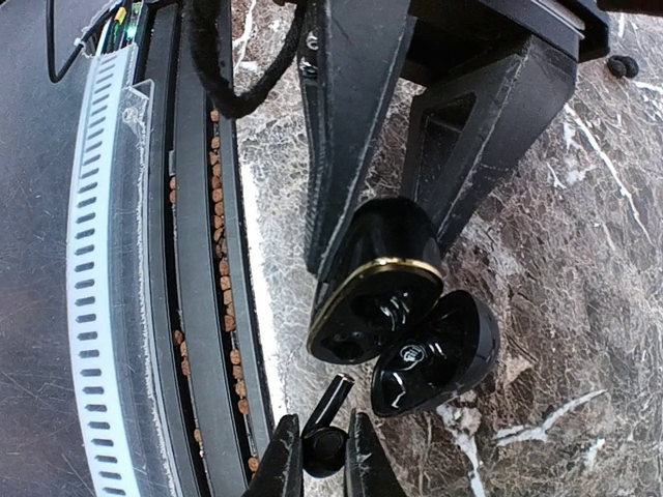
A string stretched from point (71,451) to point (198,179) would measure 19.6 cm.
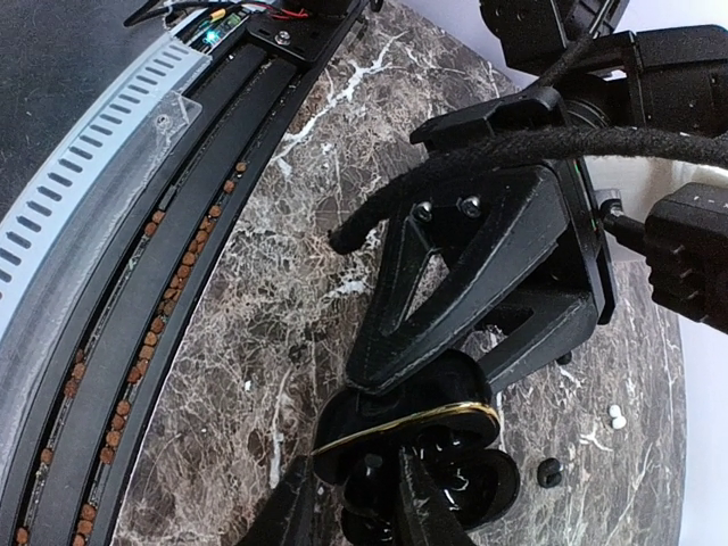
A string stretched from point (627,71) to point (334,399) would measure 18.8 cm.
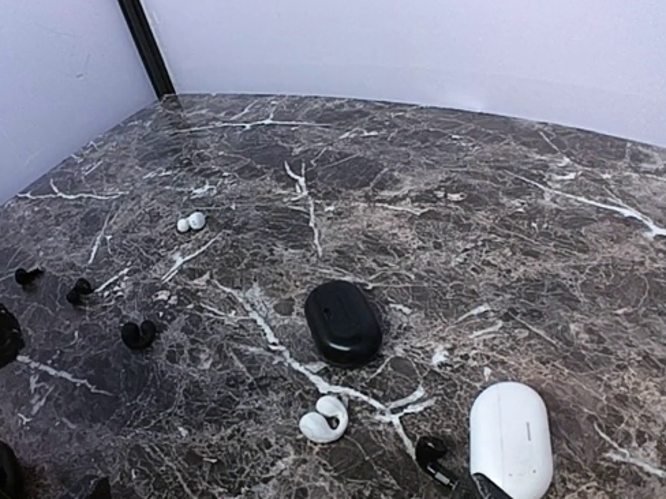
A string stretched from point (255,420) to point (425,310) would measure 12.7 cm.
